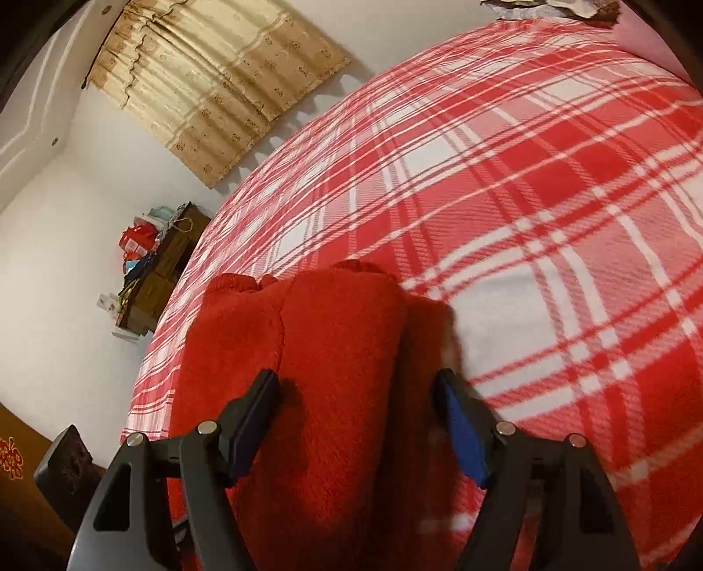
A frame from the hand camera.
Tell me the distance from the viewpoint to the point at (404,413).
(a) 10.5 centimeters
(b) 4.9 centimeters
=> (a) 10.5 centimeters
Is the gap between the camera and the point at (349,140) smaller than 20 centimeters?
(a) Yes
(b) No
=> (b) No
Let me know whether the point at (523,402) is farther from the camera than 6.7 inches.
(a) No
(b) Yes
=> (a) No
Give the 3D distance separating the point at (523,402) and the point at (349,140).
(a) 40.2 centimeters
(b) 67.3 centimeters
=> (a) 40.2 centimeters
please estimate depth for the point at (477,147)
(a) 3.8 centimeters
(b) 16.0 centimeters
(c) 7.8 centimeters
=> (b) 16.0 centimeters
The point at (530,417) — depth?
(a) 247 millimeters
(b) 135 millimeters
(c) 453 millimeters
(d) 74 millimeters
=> (d) 74 millimeters
